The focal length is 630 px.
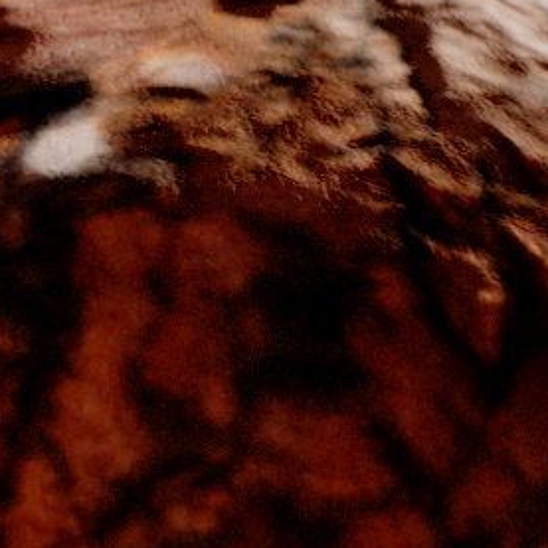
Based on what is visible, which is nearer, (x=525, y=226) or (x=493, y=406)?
(x=493, y=406)

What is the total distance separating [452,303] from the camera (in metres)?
2.47

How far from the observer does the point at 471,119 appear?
3.20 m

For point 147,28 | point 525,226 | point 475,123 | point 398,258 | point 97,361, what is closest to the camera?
point 398,258

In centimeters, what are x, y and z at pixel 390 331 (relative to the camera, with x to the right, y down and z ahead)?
(40, 18, 240)

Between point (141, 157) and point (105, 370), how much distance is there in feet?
2.95

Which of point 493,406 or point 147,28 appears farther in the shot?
point 147,28

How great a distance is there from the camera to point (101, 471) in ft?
9.01

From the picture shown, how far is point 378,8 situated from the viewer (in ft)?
12.7

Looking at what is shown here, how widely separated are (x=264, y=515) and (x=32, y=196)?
1509 mm

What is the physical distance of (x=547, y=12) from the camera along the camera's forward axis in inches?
169

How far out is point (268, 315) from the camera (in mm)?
2481

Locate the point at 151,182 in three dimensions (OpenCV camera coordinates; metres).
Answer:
(-0.52, -0.38, 2.59)

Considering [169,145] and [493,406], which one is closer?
[493,406]

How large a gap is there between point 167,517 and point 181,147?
1491 millimetres

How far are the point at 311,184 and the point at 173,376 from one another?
961 mm

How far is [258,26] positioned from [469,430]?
2358 millimetres

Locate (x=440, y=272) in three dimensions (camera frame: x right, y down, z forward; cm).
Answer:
(61, -3, 252)

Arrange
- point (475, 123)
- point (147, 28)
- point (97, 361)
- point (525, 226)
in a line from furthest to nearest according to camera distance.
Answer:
point (147, 28) → point (475, 123) → point (525, 226) → point (97, 361)

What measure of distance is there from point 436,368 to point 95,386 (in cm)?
133

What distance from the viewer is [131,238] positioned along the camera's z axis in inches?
97.8

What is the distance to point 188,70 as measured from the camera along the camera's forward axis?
317cm

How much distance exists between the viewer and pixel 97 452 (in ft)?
8.99
